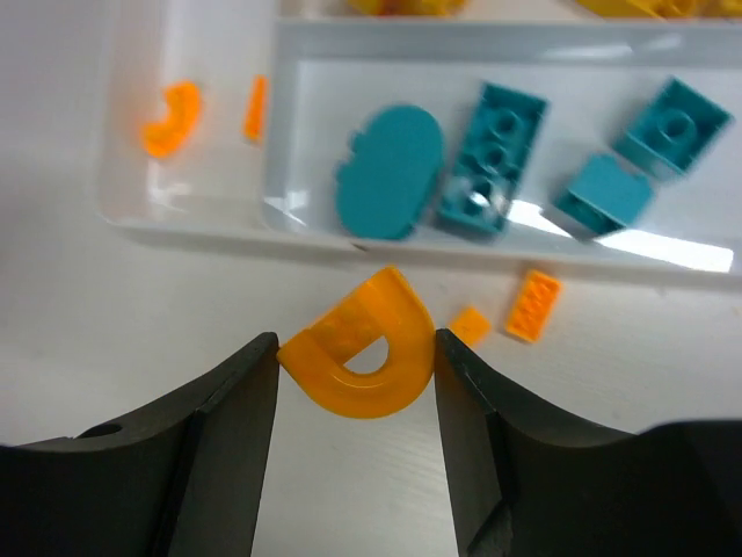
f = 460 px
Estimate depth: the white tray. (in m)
roughly 0.24 m
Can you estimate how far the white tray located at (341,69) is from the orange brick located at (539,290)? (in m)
roughly 0.15 m
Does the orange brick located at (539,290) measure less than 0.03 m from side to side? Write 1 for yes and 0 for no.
1
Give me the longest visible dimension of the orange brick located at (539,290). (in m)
roughly 0.03 m
